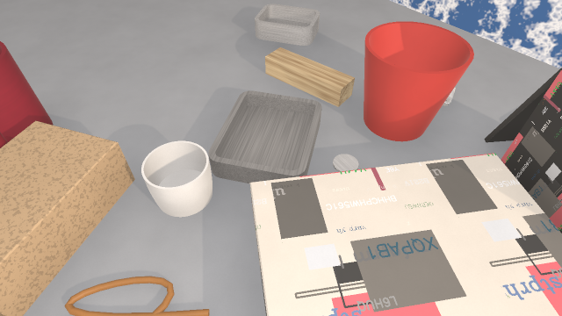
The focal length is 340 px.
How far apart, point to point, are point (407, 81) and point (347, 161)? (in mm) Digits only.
81
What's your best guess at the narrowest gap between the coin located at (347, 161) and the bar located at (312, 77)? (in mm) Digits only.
69
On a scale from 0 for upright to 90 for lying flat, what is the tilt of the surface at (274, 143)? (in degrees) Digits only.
90
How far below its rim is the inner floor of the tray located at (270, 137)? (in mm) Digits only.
14
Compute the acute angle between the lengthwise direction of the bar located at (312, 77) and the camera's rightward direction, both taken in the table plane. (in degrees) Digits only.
39
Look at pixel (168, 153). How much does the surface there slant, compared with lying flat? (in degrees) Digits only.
89
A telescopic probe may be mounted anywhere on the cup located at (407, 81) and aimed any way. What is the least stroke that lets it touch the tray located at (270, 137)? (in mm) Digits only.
40
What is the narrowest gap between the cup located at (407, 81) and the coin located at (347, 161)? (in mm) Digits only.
40
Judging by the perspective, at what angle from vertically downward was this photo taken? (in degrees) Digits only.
44
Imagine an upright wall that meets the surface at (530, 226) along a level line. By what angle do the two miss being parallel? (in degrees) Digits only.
90
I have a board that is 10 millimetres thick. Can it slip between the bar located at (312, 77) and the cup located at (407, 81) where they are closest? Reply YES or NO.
YES
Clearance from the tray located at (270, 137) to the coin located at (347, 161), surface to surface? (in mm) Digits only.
19
